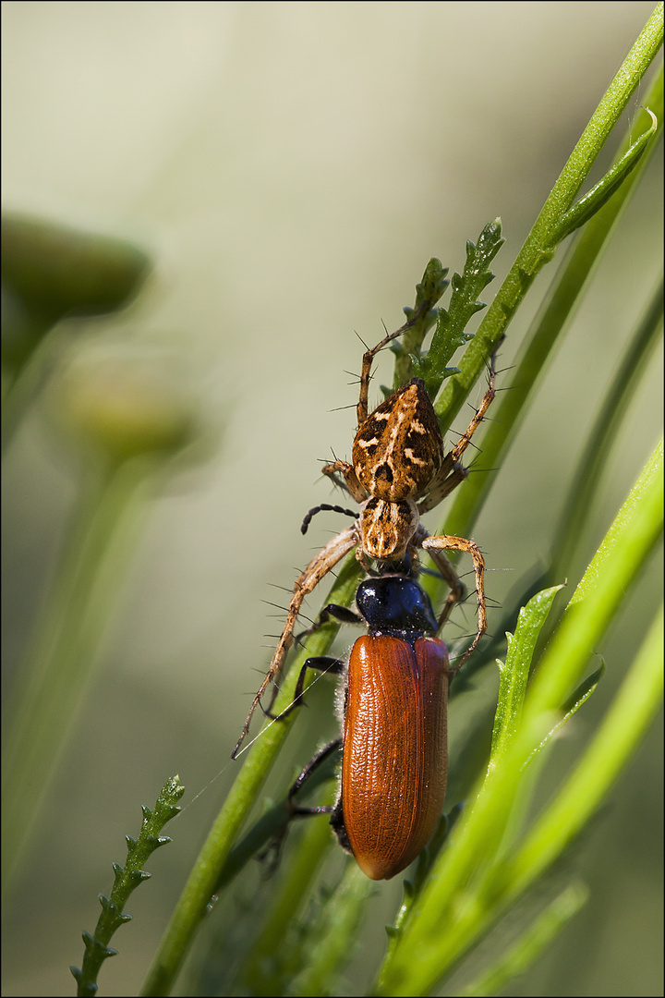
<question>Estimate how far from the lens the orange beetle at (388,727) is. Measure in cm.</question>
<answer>4.8 centimetres</answer>
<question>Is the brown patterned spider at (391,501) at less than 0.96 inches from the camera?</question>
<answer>nope</answer>
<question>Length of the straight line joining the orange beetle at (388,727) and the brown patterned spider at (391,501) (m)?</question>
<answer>0.011 metres</answer>
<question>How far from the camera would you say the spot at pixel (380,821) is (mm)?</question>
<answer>46 millimetres</answer>
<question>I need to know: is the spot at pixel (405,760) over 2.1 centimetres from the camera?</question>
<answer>yep</answer>
